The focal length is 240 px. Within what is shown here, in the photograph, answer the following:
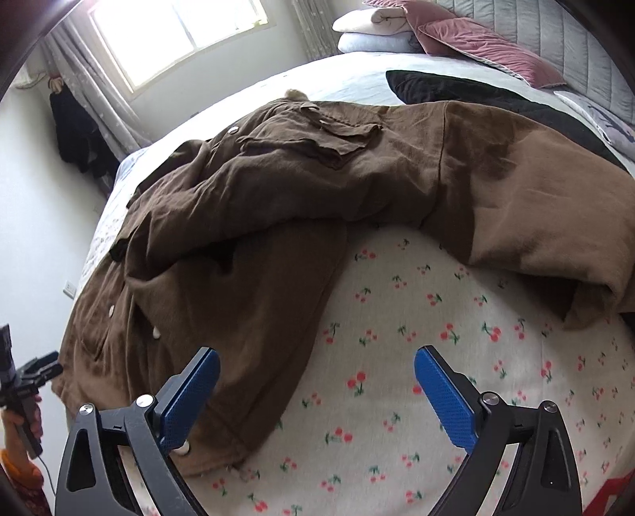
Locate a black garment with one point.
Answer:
(496, 91)

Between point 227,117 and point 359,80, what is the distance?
40.1cm

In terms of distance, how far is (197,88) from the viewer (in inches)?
50.12

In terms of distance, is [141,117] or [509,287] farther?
[141,117]

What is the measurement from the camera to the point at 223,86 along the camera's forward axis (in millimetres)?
1367

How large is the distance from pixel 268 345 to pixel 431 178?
0.19 m

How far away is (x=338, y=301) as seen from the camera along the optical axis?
193mm

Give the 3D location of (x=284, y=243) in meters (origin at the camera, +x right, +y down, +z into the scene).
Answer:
(-0.026, -0.024, 0.182)

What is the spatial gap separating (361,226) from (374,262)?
0.04m

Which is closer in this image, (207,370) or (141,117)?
(207,370)

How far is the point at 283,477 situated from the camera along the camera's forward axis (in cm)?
12.7

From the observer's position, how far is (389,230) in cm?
21.9

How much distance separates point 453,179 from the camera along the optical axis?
0.19 meters

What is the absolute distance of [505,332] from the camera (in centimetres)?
14.3

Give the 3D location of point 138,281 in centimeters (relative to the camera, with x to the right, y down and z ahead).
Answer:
(-15.3, 0.4, 16.6)

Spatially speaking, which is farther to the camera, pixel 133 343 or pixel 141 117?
pixel 141 117

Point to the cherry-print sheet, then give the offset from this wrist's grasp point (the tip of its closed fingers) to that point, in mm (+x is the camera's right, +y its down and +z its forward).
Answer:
(436, 317), offset (87, -6, 37)

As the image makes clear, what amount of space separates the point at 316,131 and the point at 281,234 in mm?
135

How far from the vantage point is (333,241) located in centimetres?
20.0
